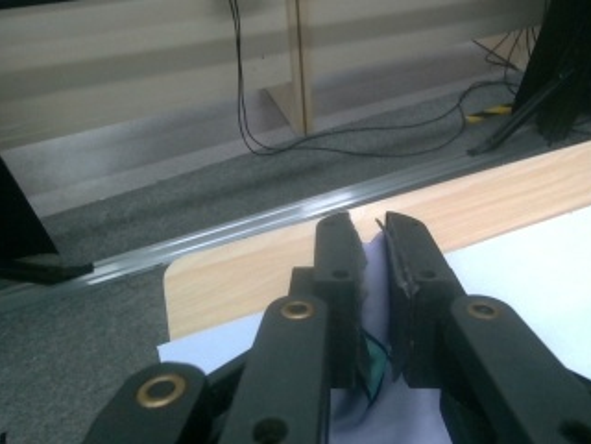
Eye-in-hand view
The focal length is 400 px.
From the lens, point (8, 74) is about 1096mm away.
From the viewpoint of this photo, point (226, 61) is 1249mm away.
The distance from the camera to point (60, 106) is 1188mm.
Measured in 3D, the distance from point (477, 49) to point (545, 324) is 2009mm.
